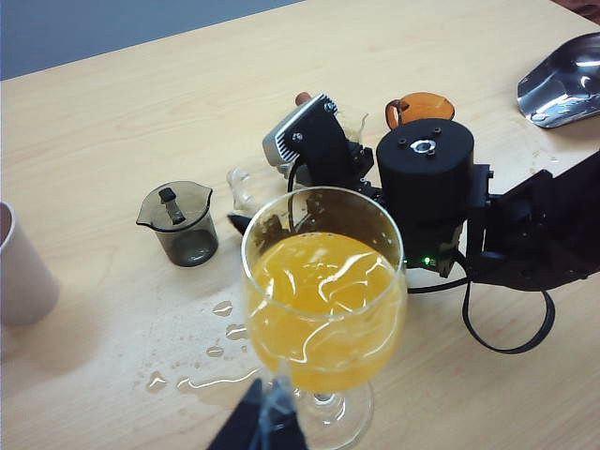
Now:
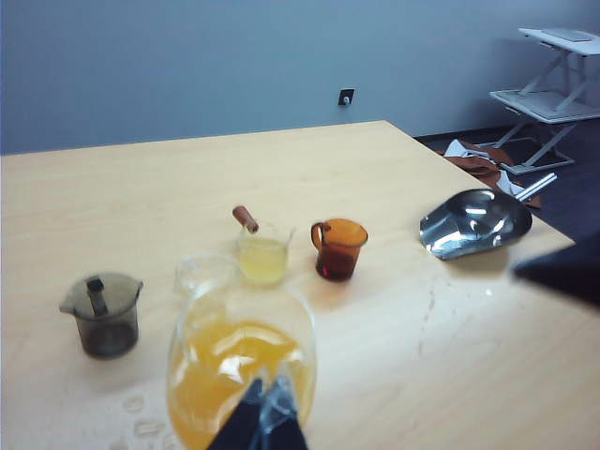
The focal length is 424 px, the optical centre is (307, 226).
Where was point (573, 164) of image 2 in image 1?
out of view
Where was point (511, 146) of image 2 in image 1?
out of view
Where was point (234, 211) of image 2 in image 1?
[297, 99]
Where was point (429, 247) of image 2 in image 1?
[529, 115]
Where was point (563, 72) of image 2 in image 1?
out of view
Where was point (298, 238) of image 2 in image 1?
[371, 122]
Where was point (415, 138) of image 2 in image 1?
out of view
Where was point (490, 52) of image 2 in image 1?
out of view
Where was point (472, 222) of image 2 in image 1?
[584, 78]
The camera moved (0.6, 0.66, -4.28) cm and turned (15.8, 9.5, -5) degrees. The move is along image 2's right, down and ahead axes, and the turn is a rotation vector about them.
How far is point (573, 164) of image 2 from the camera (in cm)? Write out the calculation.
Same point in image 1: out of view, so can't triangulate
Depth by eye ≈ 314.5 cm
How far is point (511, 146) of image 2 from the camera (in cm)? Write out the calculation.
Same point in image 1: out of view, so can't triangulate
Depth by eye ≈ 326.9 cm
